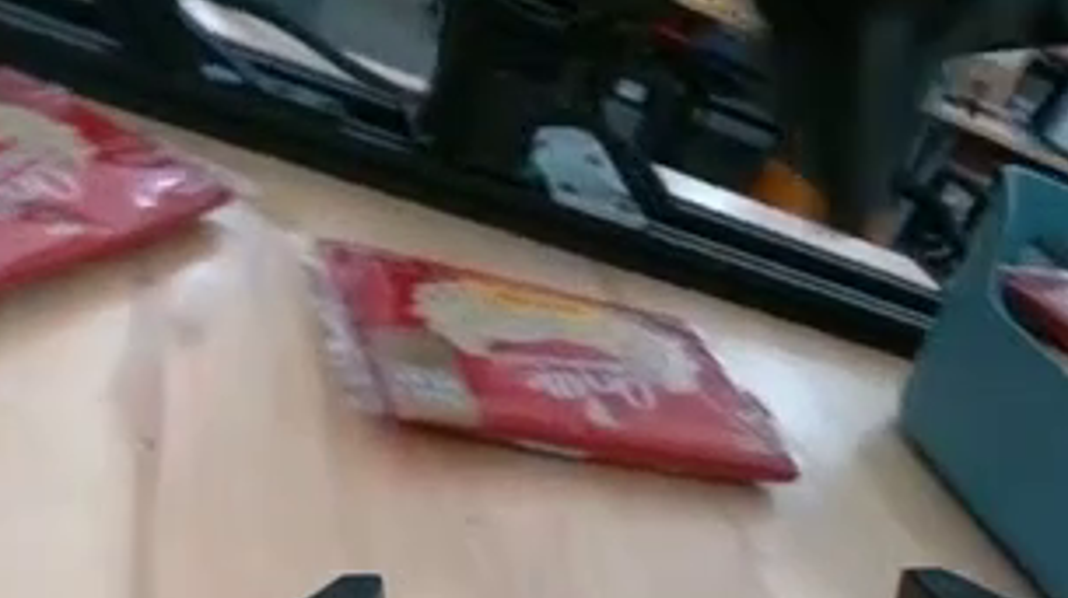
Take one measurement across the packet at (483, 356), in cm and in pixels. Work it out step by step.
Actual size ~ 16.9 cm
Edges: (320, 319), (777, 425)
Apparent size = sqrt((777 - 320)**2 + (425 - 319)**2) = 469 px
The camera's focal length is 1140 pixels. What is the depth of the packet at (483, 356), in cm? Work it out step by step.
Distance = focal length * actual size / apparent size = 1140 * 16.9 / 469 = 41.1 cm
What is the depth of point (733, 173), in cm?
289.1
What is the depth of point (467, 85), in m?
0.47
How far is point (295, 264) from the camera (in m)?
0.39
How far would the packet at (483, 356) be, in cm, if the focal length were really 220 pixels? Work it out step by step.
Distance = focal length * actual size / apparent size = 220 * 16.9 / 469 = 7.9 cm
